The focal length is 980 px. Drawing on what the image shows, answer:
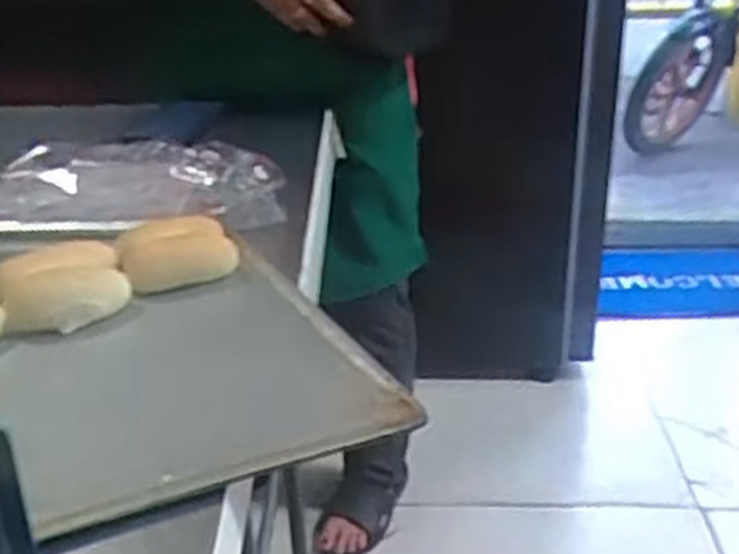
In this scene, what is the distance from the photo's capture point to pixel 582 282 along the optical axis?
2.09 m

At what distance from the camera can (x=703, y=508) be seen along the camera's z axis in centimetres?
156.9

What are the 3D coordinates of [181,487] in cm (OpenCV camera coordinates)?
(-9.6, 10.7, 49.4)

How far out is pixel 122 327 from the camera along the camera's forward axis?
662mm

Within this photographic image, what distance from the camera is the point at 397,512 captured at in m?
1.52

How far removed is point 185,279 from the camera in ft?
2.31

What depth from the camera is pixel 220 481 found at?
500 mm

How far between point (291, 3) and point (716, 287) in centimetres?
145.2

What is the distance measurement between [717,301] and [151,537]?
6.099ft

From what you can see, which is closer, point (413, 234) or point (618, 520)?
point (413, 234)

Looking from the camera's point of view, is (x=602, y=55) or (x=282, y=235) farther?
(x=602, y=55)

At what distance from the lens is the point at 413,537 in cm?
152.6

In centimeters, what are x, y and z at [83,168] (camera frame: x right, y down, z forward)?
(-26.3, -9.9, 89.1)

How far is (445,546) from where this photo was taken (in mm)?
1541

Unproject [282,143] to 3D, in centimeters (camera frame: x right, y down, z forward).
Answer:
(-10.2, -15.6, 114.3)

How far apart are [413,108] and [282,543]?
2.092 feet

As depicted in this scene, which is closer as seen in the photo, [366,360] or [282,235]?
[366,360]

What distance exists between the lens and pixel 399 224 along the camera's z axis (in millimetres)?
1218

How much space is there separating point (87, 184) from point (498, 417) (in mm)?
1053

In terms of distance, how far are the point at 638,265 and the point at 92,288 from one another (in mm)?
1774

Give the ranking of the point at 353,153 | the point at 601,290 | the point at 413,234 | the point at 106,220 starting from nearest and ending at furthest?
the point at 106,220 < the point at 353,153 < the point at 413,234 < the point at 601,290

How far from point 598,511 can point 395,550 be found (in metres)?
0.33

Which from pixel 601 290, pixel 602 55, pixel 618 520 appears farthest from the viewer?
pixel 601 290
